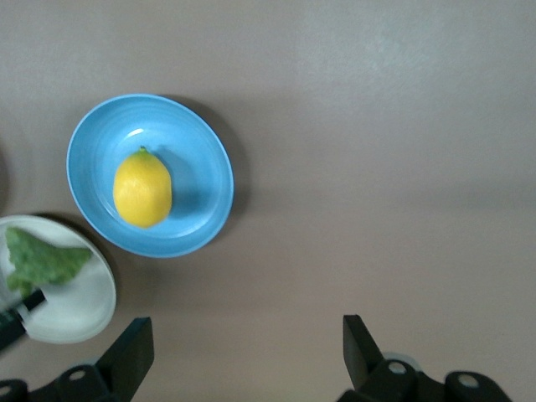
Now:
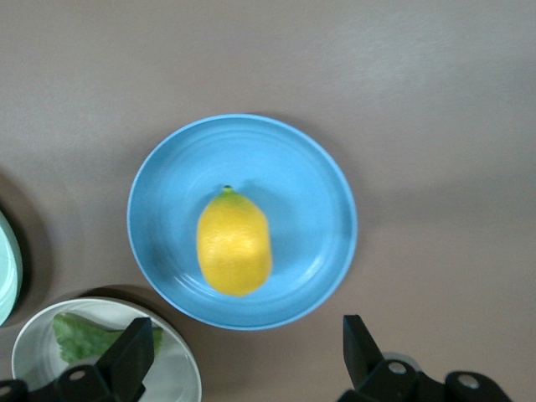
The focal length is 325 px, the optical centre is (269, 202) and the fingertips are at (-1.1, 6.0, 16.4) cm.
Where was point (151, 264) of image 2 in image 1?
[84, 198]
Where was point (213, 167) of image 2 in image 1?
[138, 132]
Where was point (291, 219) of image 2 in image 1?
[192, 179]
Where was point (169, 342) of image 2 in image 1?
[95, 261]
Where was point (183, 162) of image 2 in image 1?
[115, 124]
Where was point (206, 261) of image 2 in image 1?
[117, 198]
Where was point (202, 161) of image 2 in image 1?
[129, 125]
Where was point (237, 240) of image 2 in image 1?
[139, 186]
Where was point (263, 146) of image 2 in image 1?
[174, 121]
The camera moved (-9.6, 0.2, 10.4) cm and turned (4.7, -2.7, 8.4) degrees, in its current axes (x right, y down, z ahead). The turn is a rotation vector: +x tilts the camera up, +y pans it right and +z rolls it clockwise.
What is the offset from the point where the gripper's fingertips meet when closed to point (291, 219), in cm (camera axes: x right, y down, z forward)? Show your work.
In image 1: (192, 179)
Lens distortion: small
Without the rotation = (192, 179) rotated by (-4.7, 2.7, -8.4) degrees = (207, 216)
Disparity in x = 207 − 291 = -84 px
Pixels from centre = 207 − 269 = -62 px
Depth = (focal length × move right − pixels from centre × move ahead) ÷ disparity = (325 × (-9.6) − (-62) × 10.4) ÷ (-84) = (-3120 − (-644.8)) ÷ (-84) = -2475.2 ÷ (-84) = 29.5 cm
Right of the camera = (x − centre x) × depth ÷ focal length = (291 − 269) × 29.5 ÷ 325 = 2.0 cm
Down from the camera = (y − centre y) × depth ÷ focal length = (219 − 202) × 29.5 ÷ 325 = 1.5 cm
Offset = (right, down, depth) − fingertips = (2.0, 1.5, 29.5) − (-1.1, 6.0, 16.4) = (3.1, -4.5, 13.1) cm
Would closing now pinch that exact spot? no
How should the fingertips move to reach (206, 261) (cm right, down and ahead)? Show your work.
In image 1: (117, 198)
Lens distortion: small
Without the rotation = (117, 198) rotated by (-4.7, 2.7, -8.4) degrees = (137, 245)
Disparity in x = 137 − 206 = -69 px
Pixels from centre = 137 − 269 = -132 px
Depth = (focal length × move right − pixels from centre × move ahead) ÷ disparity = (325 × (-9.6) − (-132) × 10.4) ÷ (-69) = (-3120 − (-1372.8)) ÷ (-69) = -1747.2 ÷ (-69) = 25.3 cm
Right of the camera = (x − centre x) × depth ÷ focal length = (206 − 269) × 25.3 ÷ 325 = -4.9 cm
Down from the camera = (y − centre y) × depth ÷ focal length = (261 − 202) × 25.3 ÷ 325 = 4.6 cm
Offset = (right, down, depth) − fingertips = (-4.9, 4.6, 25.3) − (-1.1, 6.0, 16.4) = (-3.8, -1.4, 8.9) cm
Would closing now pinch that exact spot? no
